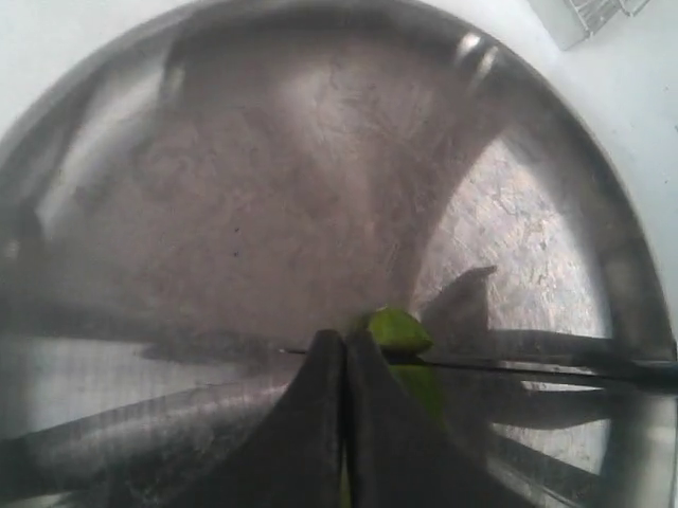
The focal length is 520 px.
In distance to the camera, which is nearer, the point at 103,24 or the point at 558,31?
the point at 103,24

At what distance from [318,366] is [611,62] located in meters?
0.252

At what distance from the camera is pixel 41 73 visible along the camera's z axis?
0.154 m

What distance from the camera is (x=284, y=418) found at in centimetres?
8.0

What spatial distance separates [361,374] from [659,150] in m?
0.247

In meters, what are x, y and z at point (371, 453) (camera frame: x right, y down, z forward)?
(0.005, 0.030, 0.071)

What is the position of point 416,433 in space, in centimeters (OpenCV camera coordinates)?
(1.1, 3.0, 7.6)

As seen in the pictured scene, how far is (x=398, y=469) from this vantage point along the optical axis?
67mm

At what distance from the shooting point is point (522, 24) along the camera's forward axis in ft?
0.795

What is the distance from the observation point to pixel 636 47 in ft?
0.928

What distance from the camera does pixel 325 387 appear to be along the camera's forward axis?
9.0cm

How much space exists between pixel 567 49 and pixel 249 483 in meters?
0.257

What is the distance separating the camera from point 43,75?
0.154m

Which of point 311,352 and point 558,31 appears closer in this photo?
point 311,352

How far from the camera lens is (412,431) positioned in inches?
3.01

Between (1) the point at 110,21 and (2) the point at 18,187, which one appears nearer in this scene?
(2) the point at 18,187

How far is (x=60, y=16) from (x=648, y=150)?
263 millimetres
